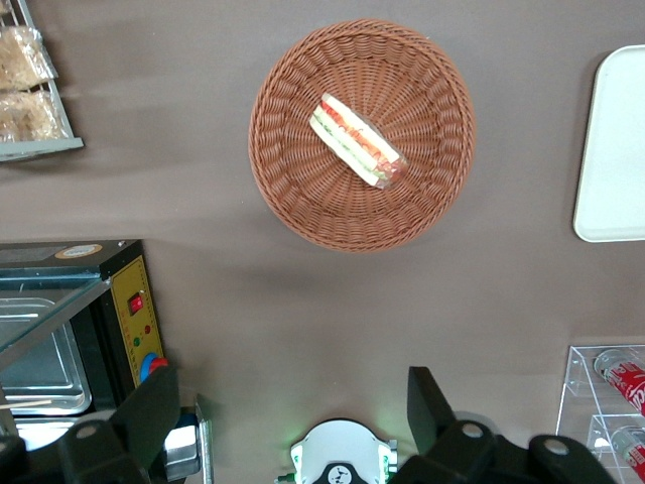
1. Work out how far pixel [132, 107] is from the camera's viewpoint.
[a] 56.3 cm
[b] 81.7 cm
a
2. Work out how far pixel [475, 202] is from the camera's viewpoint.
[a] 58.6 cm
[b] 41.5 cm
a
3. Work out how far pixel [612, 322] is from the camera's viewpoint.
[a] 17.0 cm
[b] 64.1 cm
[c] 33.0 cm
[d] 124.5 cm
b
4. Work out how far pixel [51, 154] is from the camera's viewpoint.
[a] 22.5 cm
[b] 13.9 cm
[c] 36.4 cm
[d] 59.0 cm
d
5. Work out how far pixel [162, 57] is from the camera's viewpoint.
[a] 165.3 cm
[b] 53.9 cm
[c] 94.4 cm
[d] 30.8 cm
b
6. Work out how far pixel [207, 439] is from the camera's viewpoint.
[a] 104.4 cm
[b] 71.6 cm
b
